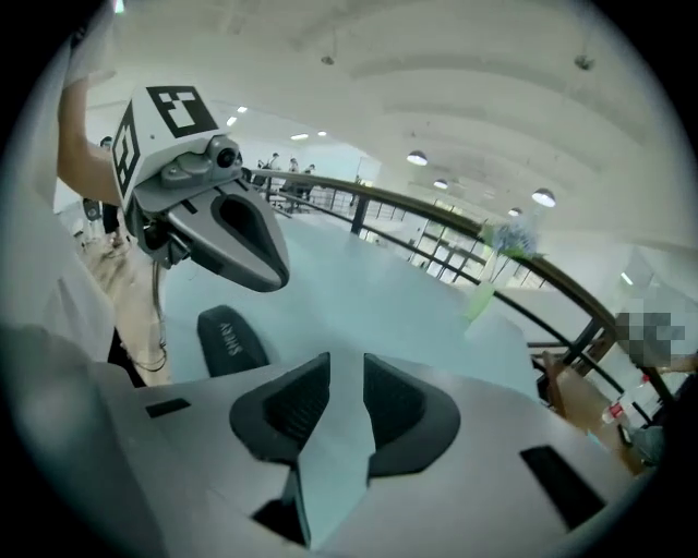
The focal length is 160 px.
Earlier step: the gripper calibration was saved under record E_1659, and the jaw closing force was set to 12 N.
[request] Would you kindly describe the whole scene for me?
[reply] A wide-angle view shows a pale blue-green work surface with a dark item on it, and a grey gripper with a marker-covered white cube is held above it. Black gripper fingers appear in the foreground. Behind the surface, a railing runs across a bright indoor space with a white ceiling, hanging lamps and a few people in the distance.
[request] What's the depth of the dark railing @ (445, 222) in this frame?
[reply] 0.654m
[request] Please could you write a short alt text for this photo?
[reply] Fisheye view of a grey gripper above a pale table beside a railing in a bright, open indoor space.
[request] Any idea how far the point at (284, 231) is from the dark railing @ (445, 222)?
[reply] 0.707m
[request] Would you say the point at (336, 314) or the point at (416, 144) is farther from the camera?
[reply] The point at (416, 144)
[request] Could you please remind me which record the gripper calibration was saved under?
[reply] The gripper calibration was saved under record E_1659.
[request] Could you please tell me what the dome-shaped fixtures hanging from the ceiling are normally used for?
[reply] Lighting the room.
